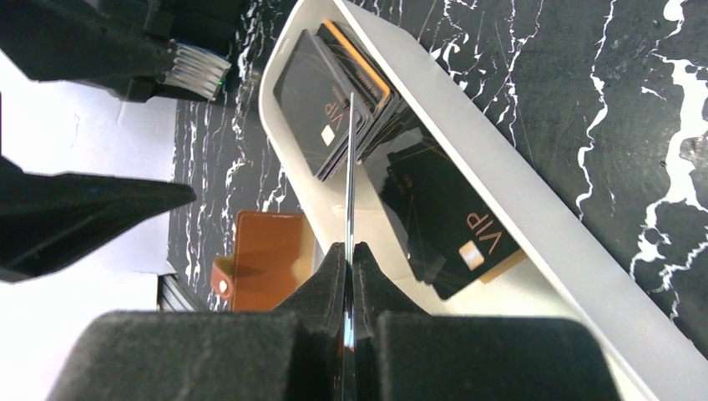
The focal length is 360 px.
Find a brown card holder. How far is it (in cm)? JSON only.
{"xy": [256, 276], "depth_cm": 32.6}
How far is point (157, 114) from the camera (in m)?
0.642
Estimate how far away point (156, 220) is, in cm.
68.4
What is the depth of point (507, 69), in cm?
21.3
